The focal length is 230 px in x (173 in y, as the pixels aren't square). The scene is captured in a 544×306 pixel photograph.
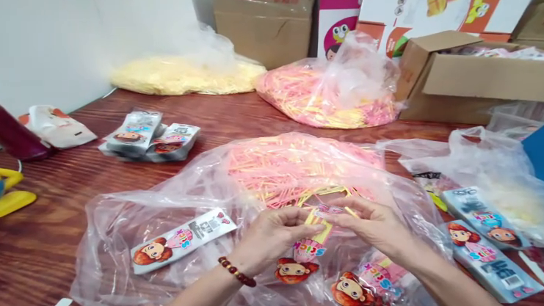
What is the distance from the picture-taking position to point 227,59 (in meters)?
0.949

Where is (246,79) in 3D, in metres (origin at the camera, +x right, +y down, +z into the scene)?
(-0.092, -0.378, 0.996)

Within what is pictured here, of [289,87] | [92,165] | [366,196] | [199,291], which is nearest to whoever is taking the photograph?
[199,291]

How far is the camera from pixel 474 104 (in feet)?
2.146

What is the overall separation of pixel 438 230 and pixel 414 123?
22.70 inches

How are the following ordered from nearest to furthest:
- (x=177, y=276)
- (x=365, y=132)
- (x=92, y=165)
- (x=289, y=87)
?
1. (x=177, y=276)
2. (x=92, y=165)
3. (x=365, y=132)
4. (x=289, y=87)

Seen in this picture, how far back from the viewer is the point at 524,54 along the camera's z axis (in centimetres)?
61.8

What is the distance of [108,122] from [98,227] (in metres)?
0.475

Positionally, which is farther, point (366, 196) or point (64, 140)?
point (64, 140)

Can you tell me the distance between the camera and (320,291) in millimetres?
285

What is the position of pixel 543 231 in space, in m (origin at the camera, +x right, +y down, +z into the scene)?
(0.495, 0.185, 0.342)

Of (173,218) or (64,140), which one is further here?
(64,140)

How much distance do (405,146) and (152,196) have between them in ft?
1.985

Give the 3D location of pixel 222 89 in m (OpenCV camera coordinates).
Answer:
(-0.180, -0.312, 0.955)

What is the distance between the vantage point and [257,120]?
2.550 ft

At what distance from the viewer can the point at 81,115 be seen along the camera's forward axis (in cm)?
79.9

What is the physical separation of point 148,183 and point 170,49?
0.724 m

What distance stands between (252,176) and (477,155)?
0.503 m

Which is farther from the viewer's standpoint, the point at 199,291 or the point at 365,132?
the point at 365,132

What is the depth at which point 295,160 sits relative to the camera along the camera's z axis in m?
0.514

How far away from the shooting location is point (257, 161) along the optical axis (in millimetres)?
537

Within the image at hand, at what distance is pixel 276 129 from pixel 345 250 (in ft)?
1.622

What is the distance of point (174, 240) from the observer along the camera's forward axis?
15.04 inches
